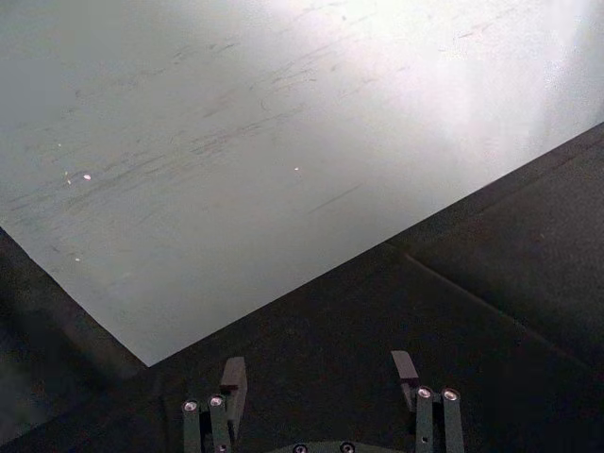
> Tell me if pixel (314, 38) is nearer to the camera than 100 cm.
Yes
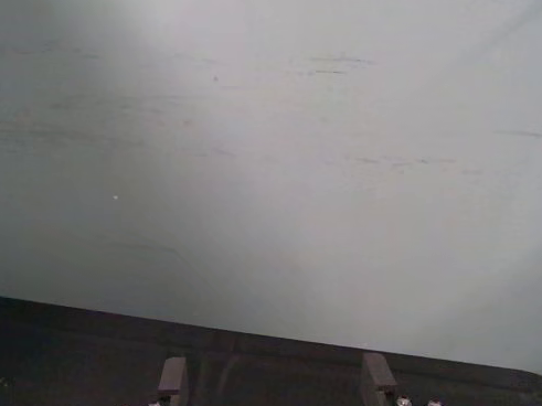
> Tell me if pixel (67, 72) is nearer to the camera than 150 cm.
Yes
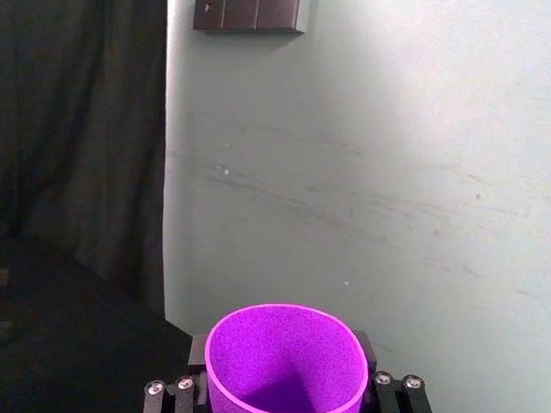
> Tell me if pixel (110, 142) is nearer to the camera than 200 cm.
Yes
